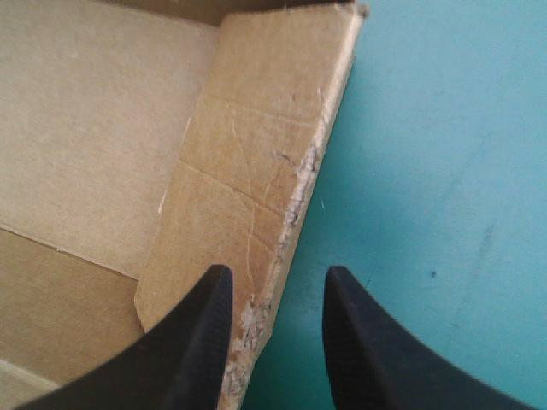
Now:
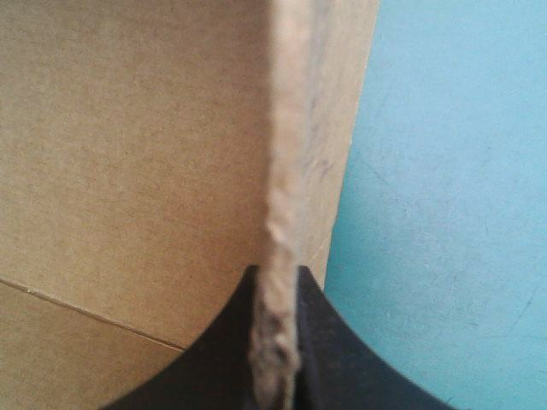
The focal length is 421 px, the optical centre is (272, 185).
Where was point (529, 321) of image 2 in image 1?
hidden
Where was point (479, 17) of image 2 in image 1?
out of view
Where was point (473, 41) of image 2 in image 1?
out of view
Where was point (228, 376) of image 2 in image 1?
on the gripper
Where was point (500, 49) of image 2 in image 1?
out of view
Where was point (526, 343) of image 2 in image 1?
hidden
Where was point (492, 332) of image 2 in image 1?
hidden
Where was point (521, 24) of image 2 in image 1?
out of view
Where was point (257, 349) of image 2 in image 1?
on the gripper
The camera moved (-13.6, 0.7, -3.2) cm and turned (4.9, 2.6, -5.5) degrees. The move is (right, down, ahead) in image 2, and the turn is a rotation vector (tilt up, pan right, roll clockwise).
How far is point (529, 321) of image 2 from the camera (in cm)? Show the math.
Match in image 1: hidden, so can't triangulate
Estimated depth ~ 28.9 cm
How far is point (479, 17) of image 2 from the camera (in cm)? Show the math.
Match in image 1: out of view, so can't triangulate
Estimated depth ~ 31.1 cm
